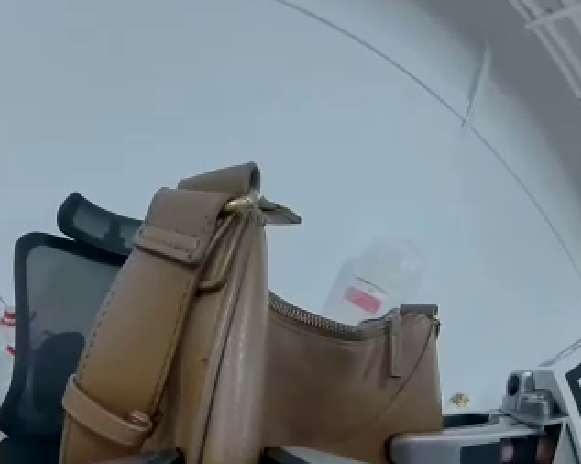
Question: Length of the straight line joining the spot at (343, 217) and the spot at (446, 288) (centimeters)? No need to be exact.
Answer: Approximately 67 cm

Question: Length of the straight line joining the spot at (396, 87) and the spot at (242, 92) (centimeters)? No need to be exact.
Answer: Approximately 70 cm

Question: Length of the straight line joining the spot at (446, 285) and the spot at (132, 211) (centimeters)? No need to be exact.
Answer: Approximately 147 cm

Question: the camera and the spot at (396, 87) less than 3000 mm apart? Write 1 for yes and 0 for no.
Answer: 1

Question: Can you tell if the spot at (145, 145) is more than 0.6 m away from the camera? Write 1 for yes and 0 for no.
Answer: 1

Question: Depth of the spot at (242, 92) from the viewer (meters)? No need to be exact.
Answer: Approximately 1.12 m

